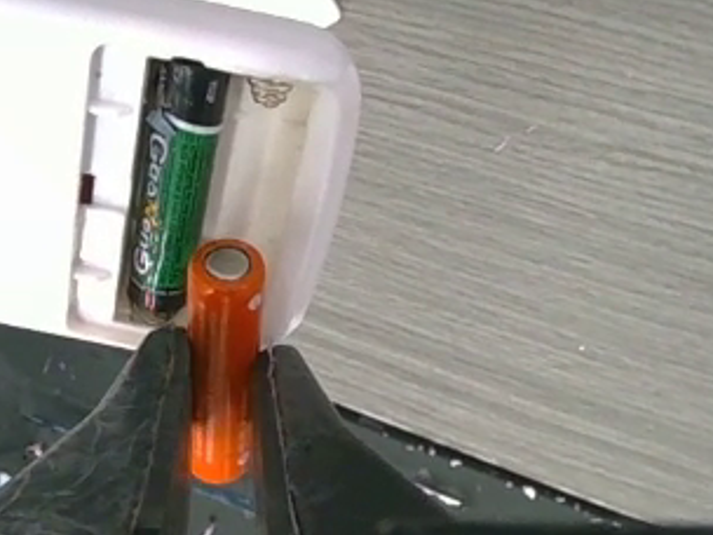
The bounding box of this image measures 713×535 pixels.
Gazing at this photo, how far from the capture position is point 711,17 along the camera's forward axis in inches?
11.19

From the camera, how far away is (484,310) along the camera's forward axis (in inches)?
13.64

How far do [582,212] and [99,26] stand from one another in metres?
0.224

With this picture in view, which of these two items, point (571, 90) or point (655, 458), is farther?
point (655, 458)

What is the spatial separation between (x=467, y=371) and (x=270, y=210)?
22.9 cm

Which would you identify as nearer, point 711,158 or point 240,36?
point 240,36

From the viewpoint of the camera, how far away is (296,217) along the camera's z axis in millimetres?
140

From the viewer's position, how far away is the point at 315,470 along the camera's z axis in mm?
93

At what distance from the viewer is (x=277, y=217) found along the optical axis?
14.0cm

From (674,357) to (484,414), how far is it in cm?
6.8

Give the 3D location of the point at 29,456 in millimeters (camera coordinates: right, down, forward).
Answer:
(-148, 85, 447)

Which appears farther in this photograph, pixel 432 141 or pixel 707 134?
pixel 432 141

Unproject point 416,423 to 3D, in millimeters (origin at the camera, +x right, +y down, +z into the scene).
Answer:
(21, 57, 376)

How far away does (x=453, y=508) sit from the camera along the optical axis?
387mm

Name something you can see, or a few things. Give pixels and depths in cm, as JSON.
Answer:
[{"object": "green battery", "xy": [167, 210], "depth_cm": 13.7}, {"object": "orange battery", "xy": [223, 334], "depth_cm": 13.3}]

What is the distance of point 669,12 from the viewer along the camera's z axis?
0.941 feet

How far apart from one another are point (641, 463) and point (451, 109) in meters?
0.137

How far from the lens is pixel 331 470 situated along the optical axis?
9.3 centimetres
